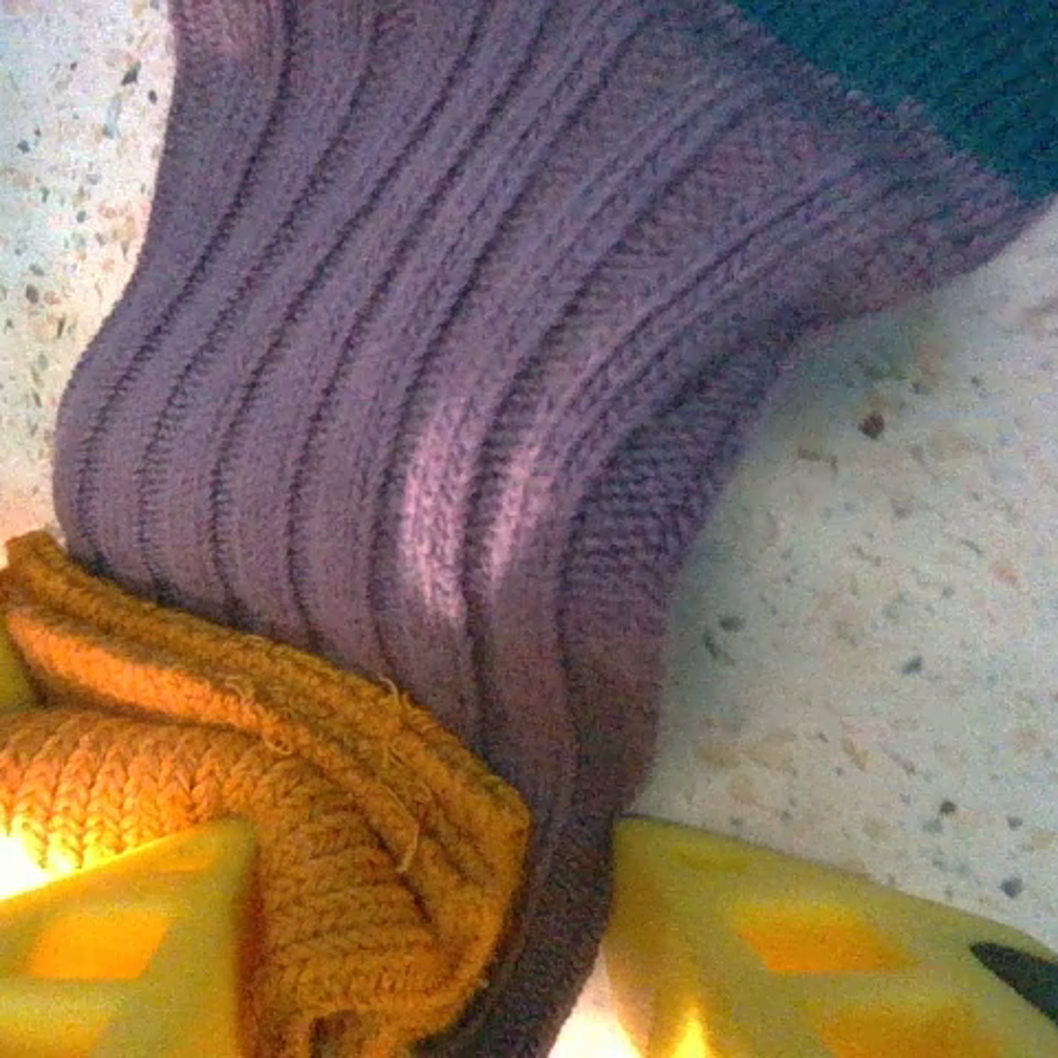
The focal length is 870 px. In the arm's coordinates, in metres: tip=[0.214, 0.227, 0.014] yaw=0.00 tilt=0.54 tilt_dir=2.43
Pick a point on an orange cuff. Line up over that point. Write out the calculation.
Orange cuff: at (344, 816)
Going straight down, the gripper lands at: (448, 858)
Offset right in the image ≈ -0.005 m
Offset up in the image ≈ 0.009 m
Image right, in the arm's axes = (cos(yaw), sin(yaw)) = (cos(0.00), sin(0.00)) = (1.000, 0.000)
Image up, in the arm's axes = (-sin(yaw), cos(yaw)) = (0.000, 1.000)
Move = offset right × image right + offset up × image up = -0.005 × (1.000, 0.000) + 0.009 × (0.000, 1.000) = (-0.005, 0.009) m
Target = tip + move = (0.214, 0.227) + (-0.005, 0.009) = (0.209, 0.236) m
Length of the move = √((-0.005)² + 0.009²) = 0.010 m
Lined up before the move (within 0.02 m)? 0.010 < 0.02, so yes
